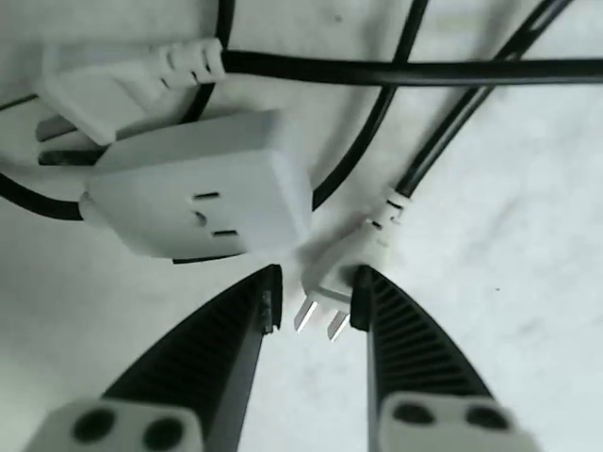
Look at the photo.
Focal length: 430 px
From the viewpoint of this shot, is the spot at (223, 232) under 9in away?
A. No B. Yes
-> B
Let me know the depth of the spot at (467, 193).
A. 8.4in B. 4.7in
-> B
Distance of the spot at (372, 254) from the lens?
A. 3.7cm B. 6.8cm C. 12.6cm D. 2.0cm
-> C
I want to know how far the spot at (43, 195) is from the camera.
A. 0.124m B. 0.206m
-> A
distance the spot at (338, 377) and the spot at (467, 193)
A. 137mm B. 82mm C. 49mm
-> B
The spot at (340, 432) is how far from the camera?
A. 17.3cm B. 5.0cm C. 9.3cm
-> A
